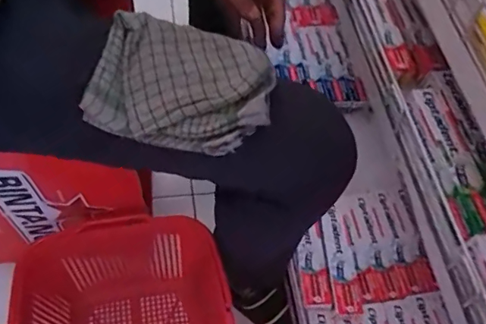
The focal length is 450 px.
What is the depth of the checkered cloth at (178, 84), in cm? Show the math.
Endpoints: (94, 71), (270, 122)
Physical span ≈ 15.3 cm
Span in pixels = sqrt((270 - 94)^2 + (122 - 71)^2) = 183 px
Distance = focal length * physical span / span in pixels = 450 * 15.3 / 183 = 37.6 cm
